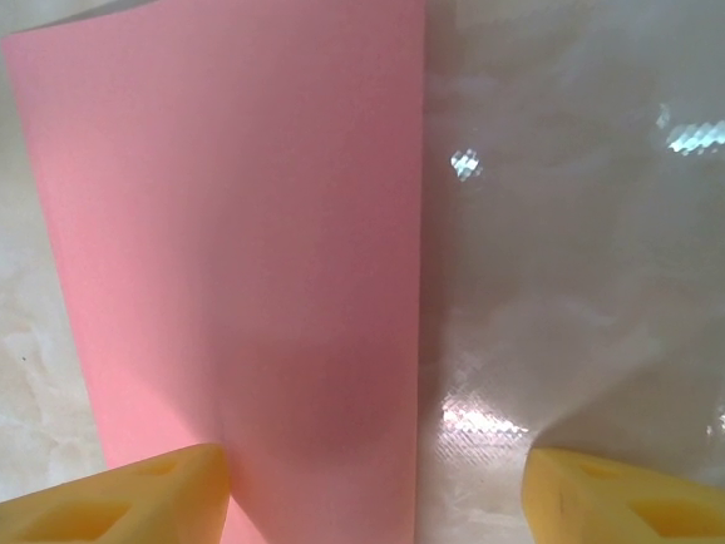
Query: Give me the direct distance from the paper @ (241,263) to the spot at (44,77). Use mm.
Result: around 53 mm
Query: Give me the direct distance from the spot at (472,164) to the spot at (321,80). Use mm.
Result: around 27 mm
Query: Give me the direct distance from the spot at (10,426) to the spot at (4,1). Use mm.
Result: around 106 mm
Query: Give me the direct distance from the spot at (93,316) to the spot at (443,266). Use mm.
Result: around 81 mm
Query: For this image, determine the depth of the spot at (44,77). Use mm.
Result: around 96 mm
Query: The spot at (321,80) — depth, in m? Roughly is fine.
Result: around 0.08 m
